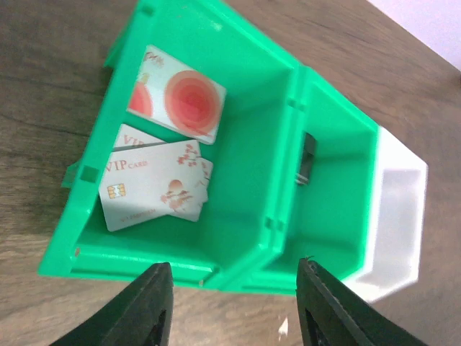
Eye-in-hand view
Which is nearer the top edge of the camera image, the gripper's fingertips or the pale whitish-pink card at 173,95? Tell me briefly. The pale whitish-pink card at 173,95 is closer to the top edge than the gripper's fingertips.
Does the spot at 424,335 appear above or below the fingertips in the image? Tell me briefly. In the image, the spot at 424,335 is below the fingertips.
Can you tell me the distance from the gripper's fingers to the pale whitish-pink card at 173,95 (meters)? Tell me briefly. Estimated at 0.171 metres.
